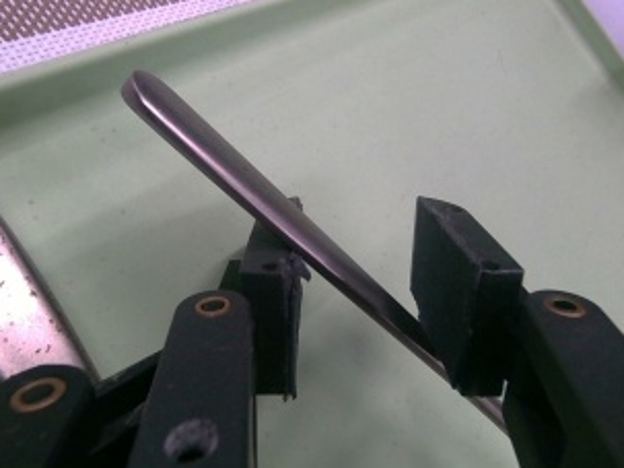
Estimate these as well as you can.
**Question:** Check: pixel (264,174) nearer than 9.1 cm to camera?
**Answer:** No.

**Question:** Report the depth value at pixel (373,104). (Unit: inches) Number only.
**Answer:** 6.0

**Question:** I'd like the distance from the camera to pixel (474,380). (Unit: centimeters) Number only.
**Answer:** 7.7

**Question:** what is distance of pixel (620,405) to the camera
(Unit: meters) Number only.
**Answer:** 0.051

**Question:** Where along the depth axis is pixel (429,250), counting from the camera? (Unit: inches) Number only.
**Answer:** 3.5

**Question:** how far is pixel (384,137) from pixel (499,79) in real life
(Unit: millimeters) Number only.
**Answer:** 93

